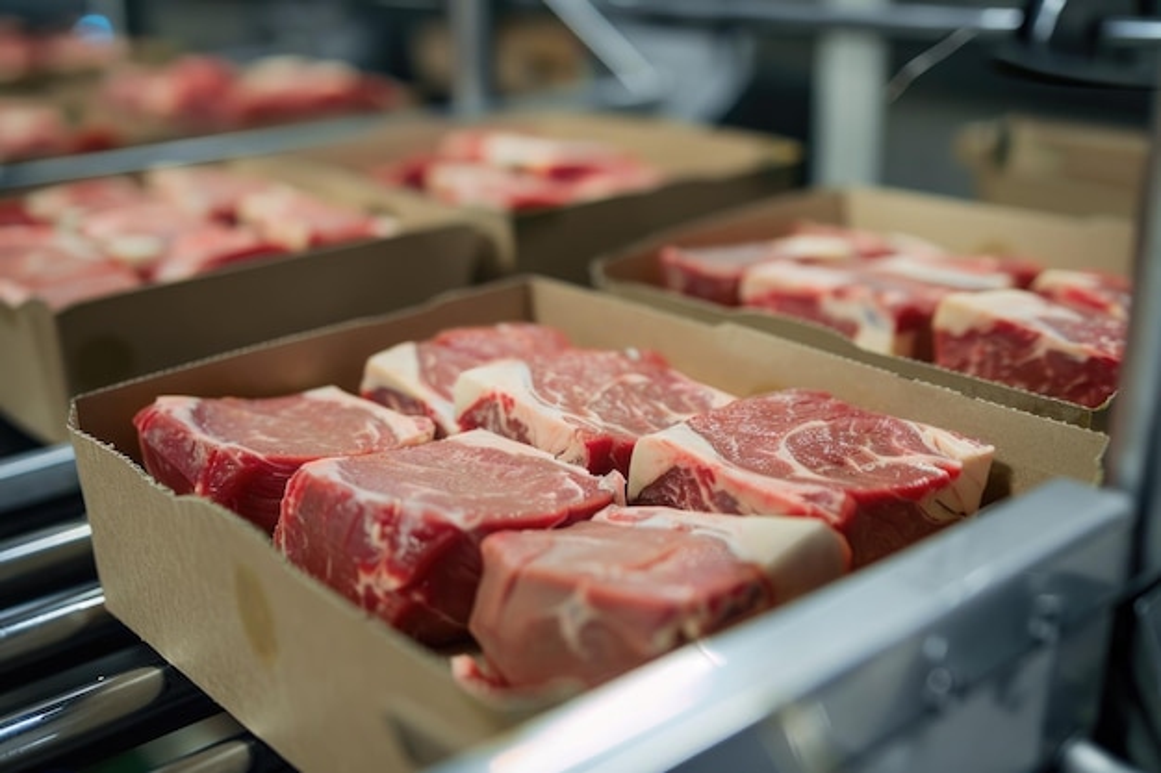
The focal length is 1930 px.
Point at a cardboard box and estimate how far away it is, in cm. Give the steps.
Location: (885, 219)
Edge pixels: (596, 260), (1130, 271)
Apparent size = sqrt((1130 - 596)**2 + (271 - 260)**2) = 534 px
Real size ~ 31.1 cm
Depth = focal length * real size / apparent size = 1930 * 31.1 / 534 = 112.4 cm
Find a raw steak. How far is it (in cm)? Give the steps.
Location: (637, 588)
Edge pixels: (470, 625), (844, 540)
Apparent size = sqrt((844 - 470)**2 + (625 - 540)**2) = 384 px
Real size ~ 13.9 cm
Depth = focal length * real size / apparent size = 1930 * 13.9 / 384 = 69.9 cm
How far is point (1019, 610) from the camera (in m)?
0.643
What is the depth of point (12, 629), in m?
0.797
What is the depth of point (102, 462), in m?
0.786
